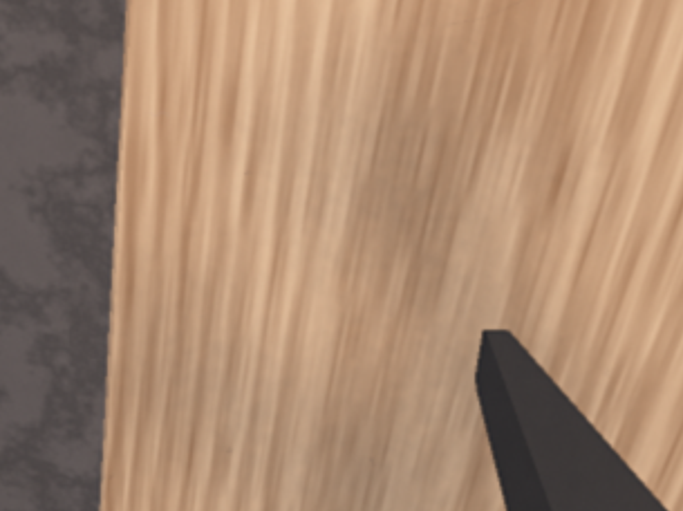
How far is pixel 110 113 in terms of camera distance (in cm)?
137.3

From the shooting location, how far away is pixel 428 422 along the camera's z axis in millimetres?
479

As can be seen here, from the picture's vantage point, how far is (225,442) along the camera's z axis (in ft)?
1.646

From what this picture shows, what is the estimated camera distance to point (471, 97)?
0.392 metres

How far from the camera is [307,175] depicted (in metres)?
0.418

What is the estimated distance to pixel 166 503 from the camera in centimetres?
52.9

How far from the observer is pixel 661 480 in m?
0.481

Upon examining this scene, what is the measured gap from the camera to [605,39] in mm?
374

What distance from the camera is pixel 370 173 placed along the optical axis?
41.4 centimetres
